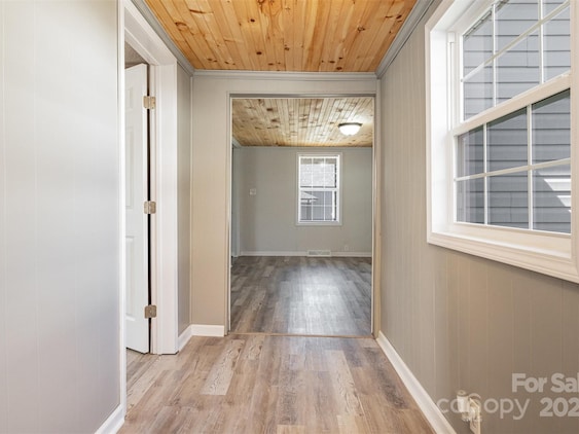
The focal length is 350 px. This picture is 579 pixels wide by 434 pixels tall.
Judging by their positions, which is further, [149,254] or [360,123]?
[360,123]

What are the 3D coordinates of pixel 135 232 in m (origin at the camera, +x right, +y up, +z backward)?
(-1.16, -0.12, -2.67)

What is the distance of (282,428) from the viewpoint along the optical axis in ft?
5.84

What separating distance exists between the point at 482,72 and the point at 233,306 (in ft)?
10.7

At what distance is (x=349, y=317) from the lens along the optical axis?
361 centimetres

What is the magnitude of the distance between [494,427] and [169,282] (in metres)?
2.16

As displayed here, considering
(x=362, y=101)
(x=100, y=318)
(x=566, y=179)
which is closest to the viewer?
(x=566, y=179)

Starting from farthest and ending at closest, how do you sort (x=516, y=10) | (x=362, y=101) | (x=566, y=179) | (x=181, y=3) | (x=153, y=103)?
1. (x=362, y=101)
2. (x=153, y=103)
3. (x=181, y=3)
4. (x=516, y=10)
5. (x=566, y=179)

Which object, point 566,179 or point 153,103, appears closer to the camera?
point 566,179

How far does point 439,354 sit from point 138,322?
2124 millimetres

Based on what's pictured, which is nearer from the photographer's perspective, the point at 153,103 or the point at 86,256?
the point at 86,256

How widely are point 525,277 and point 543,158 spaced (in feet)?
1.30

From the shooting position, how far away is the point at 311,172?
26.1 ft

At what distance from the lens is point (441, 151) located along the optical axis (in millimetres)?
1861

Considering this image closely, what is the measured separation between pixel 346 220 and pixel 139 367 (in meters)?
6.02

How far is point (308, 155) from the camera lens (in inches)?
309

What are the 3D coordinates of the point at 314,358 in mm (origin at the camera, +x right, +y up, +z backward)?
(181, -1043, -2610)

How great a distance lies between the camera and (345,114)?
4826 millimetres

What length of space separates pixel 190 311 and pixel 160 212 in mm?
950

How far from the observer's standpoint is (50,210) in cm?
128

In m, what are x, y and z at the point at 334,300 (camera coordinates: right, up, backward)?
(0.54, -1.01, -4.26)

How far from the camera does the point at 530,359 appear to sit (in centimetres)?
111

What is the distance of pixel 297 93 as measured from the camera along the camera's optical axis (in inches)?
121
